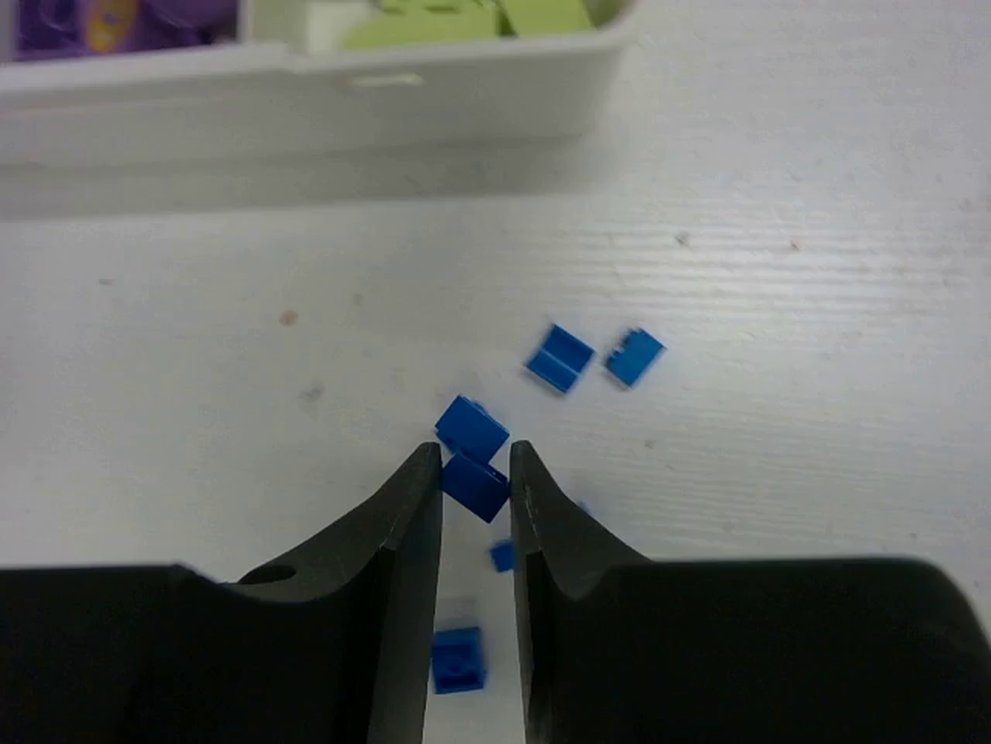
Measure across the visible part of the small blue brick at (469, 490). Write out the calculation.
Real size: about 1.5 cm
Opposite edges: (460, 505), (487, 465)
Size in the image = sqrt((487 - 460)^2 + (505 - 465)^2) = 48 px
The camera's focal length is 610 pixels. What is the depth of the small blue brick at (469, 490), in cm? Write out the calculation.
Depth = focal length * real size / size in the image = 610 * 1.5 / 48 = 19.1 cm
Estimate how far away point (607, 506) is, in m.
0.189
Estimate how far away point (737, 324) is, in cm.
18.6
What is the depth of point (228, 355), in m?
0.207
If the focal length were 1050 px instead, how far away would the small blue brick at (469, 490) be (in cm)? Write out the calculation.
Depth = focal length * real size / size in the image = 1050 * 1.5 / 48 = 32.8 cm
